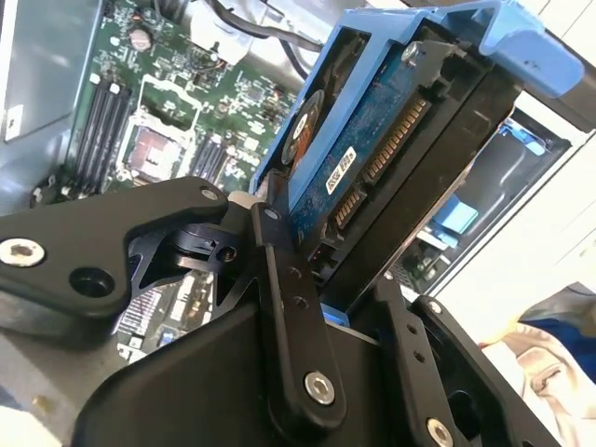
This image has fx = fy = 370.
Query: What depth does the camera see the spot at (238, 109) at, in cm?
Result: It's 41.7cm away.
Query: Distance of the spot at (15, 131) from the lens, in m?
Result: About 0.311m.
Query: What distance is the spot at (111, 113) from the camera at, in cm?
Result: Around 41.4cm.
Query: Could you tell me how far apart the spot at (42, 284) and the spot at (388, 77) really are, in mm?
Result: Straight line: 97mm.
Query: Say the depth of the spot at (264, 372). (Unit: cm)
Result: I'd estimate 7.2cm.
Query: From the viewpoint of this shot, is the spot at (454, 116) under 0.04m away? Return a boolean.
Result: False
